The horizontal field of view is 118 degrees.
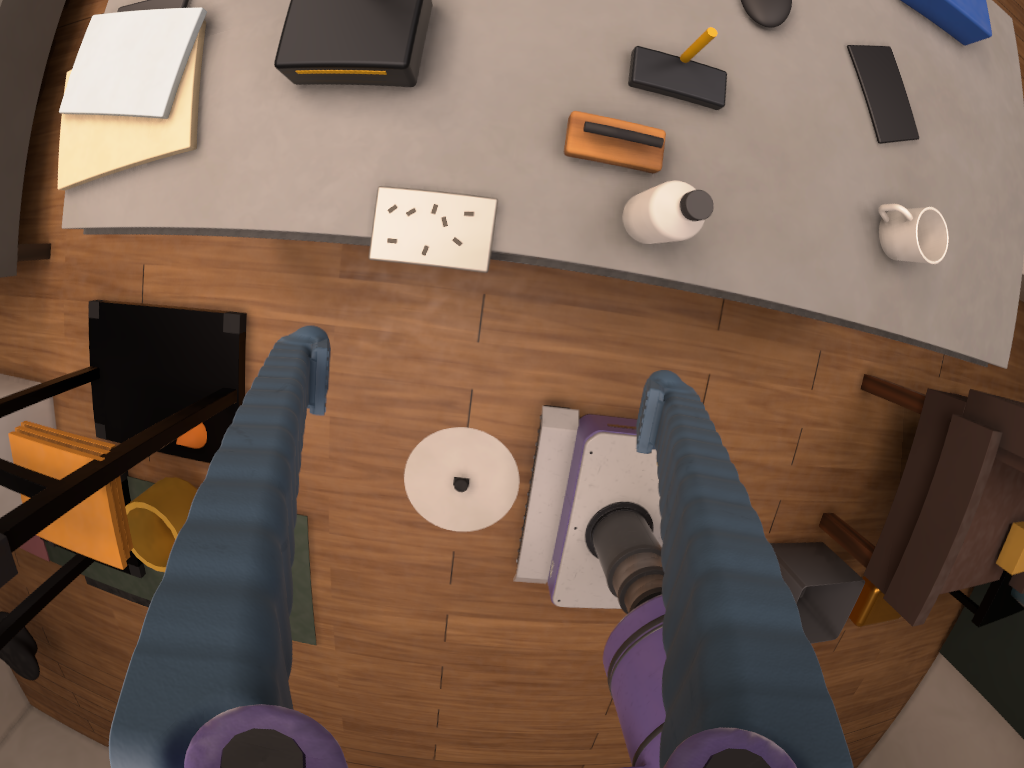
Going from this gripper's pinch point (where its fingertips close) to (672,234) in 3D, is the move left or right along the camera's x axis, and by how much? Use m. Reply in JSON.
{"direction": "right", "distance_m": 0.194}

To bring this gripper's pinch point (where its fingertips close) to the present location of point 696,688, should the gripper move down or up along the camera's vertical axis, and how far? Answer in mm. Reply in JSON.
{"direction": "down", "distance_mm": 51}

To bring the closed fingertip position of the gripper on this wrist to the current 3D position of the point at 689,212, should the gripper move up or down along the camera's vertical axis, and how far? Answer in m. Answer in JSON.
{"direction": "up", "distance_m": 0.173}

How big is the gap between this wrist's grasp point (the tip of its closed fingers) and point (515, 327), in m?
1.132

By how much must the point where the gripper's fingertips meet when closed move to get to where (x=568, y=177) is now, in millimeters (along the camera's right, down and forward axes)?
(90, -272, 314)

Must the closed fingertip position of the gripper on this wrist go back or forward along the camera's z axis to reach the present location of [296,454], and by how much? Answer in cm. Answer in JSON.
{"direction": "back", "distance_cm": 15.0}

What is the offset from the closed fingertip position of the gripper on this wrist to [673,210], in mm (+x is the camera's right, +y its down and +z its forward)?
(188, -186, 190)

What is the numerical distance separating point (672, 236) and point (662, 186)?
5.8 centimetres

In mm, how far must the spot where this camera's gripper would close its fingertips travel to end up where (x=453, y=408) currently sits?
1180

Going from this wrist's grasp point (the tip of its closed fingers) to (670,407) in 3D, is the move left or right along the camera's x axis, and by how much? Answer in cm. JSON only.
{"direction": "right", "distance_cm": 9.6}

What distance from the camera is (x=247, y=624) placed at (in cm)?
6.2

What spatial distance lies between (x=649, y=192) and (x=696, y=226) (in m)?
0.069

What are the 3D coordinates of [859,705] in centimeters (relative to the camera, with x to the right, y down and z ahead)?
(207.4, 191.9, 202.8)

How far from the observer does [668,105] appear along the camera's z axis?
1.955 ft

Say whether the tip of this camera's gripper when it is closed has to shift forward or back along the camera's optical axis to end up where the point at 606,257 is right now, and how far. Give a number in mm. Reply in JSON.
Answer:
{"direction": "forward", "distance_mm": 341}

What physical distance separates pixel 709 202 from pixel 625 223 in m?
0.172

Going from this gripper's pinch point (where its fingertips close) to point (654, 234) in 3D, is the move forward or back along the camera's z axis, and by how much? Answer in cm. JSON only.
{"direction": "forward", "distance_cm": 24.4}

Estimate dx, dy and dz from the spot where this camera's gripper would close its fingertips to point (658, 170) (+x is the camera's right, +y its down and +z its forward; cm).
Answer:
(20.7, -27.9, 29.0)

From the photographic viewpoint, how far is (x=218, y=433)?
140.0cm

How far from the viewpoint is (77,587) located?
158.9cm
